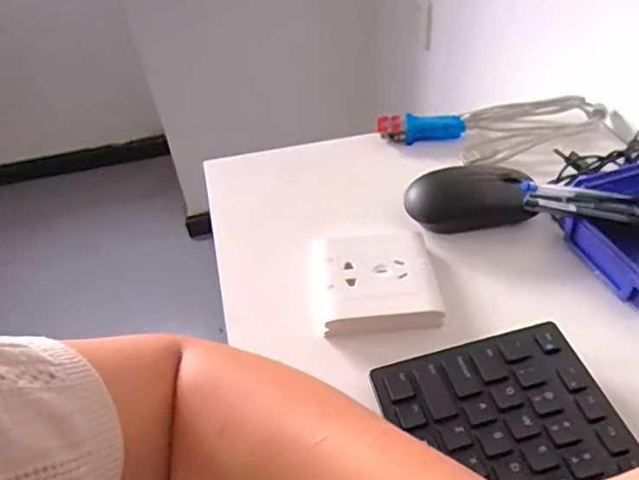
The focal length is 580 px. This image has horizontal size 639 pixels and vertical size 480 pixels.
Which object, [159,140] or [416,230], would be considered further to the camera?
[159,140]

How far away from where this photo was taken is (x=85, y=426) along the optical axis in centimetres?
24.0

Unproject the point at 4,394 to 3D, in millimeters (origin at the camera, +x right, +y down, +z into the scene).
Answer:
(-119, 58, 218)

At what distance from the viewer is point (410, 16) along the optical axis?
0.997 m

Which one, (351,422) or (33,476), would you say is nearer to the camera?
(33,476)

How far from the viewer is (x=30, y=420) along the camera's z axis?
0.728 ft

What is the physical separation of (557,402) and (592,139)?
0.322 metres

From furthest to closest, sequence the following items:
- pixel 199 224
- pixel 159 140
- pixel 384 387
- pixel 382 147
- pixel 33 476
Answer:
pixel 159 140
pixel 199 224
pixel 382 147
pixel 384 387
pixel 33 476

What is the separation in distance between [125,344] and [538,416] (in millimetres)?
233

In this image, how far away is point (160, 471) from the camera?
291mm

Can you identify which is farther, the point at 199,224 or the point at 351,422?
the point at 199,224

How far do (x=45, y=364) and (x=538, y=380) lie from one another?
0.875 ft

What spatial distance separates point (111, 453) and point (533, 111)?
0.487 m

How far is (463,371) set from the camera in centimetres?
35.2

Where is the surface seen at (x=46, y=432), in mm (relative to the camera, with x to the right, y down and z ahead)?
(-107, 75, 225)

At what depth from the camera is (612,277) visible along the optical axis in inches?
15.99

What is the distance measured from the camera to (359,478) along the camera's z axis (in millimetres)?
226

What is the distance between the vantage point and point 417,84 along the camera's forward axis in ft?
3.458

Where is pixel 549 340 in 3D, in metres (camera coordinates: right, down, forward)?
(0.143, 0.063, 0.359)

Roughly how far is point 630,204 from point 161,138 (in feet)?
4.959

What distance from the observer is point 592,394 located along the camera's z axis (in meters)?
0.335

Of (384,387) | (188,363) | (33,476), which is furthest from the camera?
(384,387)

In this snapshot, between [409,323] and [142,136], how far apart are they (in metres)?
1.492
